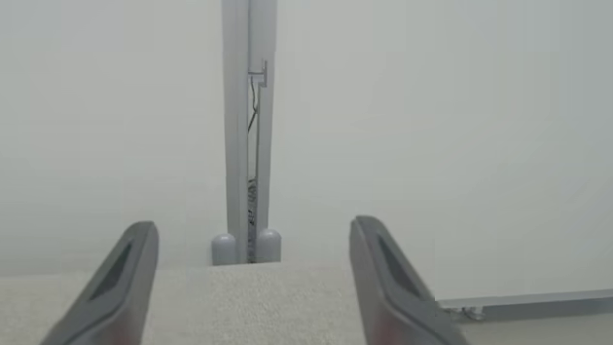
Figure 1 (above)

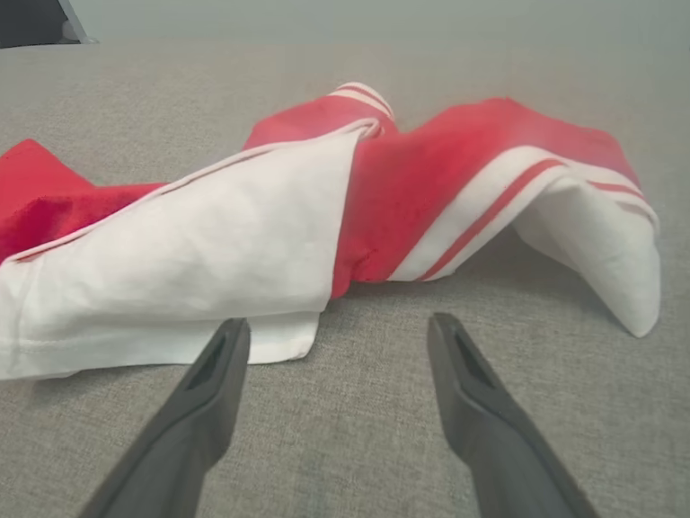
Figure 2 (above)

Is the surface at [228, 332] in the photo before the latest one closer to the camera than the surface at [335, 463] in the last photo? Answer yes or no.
no
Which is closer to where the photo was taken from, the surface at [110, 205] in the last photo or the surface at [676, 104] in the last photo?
surface at [110, 205] in the last photo
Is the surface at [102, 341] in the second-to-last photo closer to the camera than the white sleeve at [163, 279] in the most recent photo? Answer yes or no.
yes
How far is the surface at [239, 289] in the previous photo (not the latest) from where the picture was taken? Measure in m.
0.425
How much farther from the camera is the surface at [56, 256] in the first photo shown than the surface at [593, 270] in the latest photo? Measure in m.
0.460
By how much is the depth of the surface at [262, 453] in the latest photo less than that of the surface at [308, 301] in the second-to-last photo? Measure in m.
0.267
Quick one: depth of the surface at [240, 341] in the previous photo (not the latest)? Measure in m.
0.359
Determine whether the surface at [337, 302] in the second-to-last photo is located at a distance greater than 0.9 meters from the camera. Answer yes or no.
no
